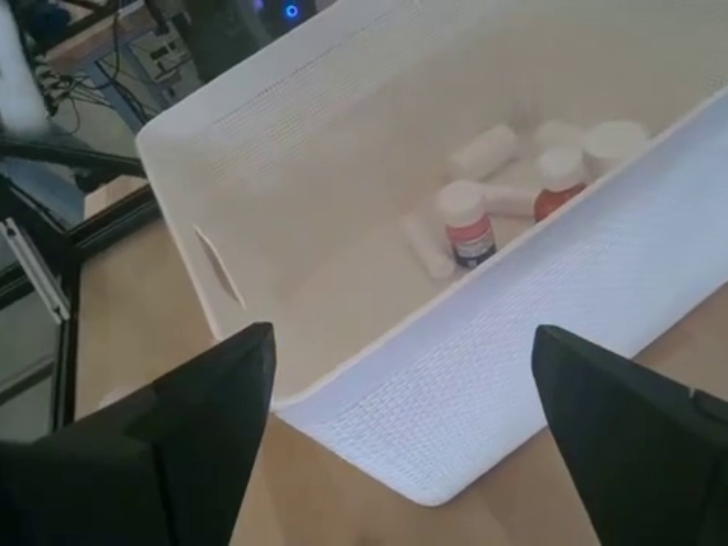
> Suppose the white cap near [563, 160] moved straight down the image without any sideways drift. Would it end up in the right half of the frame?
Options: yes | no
yes
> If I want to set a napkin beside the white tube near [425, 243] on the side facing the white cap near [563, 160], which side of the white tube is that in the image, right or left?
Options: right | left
right
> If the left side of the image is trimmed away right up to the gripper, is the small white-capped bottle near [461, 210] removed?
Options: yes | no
no
